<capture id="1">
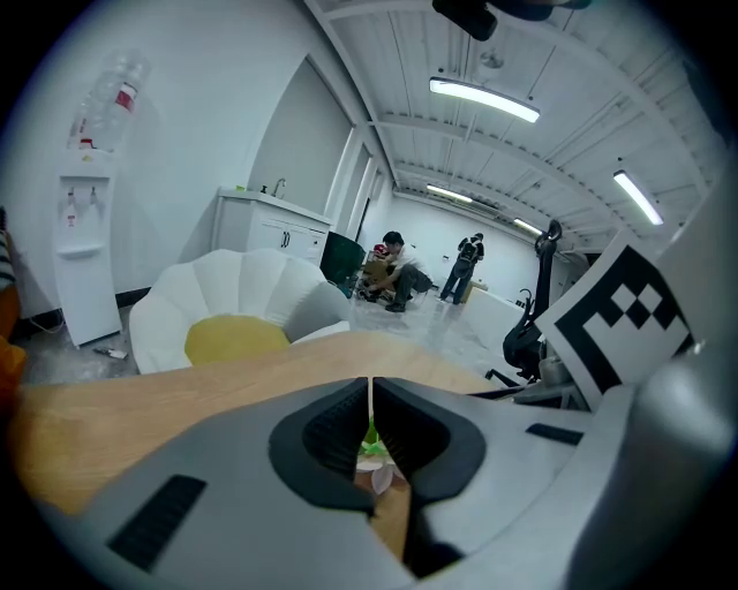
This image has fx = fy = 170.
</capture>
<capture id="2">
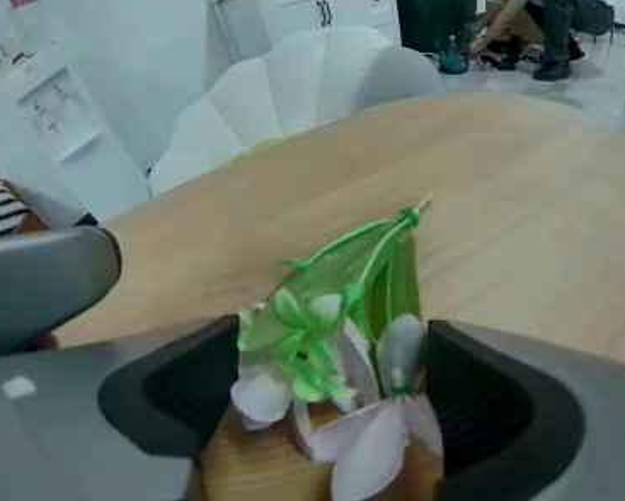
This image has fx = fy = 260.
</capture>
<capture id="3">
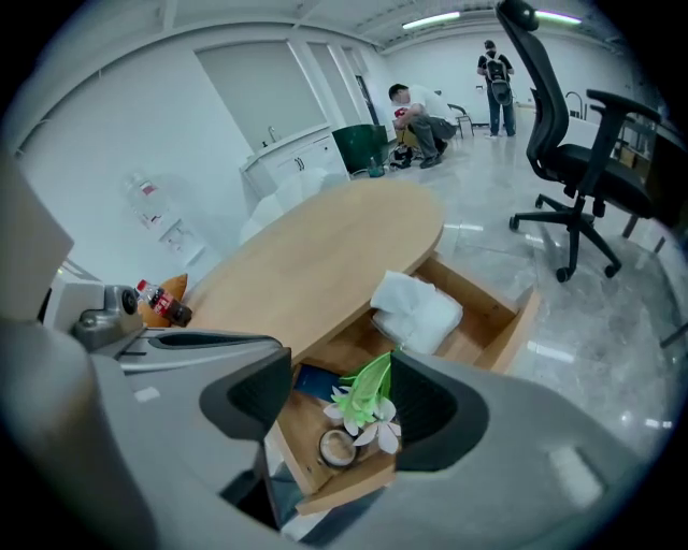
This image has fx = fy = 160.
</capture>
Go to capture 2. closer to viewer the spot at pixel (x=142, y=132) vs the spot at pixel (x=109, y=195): the spot at pixel (x=109, y=195)
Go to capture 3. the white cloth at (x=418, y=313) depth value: 0.2 m
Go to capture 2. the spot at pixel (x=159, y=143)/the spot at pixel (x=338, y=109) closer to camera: the spot at pixel (x=338, y=109)
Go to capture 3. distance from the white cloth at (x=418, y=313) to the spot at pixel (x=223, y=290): 0.4 m
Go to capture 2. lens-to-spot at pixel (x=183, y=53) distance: 1.0 m
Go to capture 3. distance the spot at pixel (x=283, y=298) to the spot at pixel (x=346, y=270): 0.1 m
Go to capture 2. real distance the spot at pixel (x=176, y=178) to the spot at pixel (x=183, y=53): 0.9 m
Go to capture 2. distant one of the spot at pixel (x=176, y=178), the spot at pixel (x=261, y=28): the spot at pixel (x=261, y=28)
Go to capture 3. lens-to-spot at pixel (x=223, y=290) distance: 0.3 m
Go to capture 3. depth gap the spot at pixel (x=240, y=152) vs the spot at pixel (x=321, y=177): 0.3 m
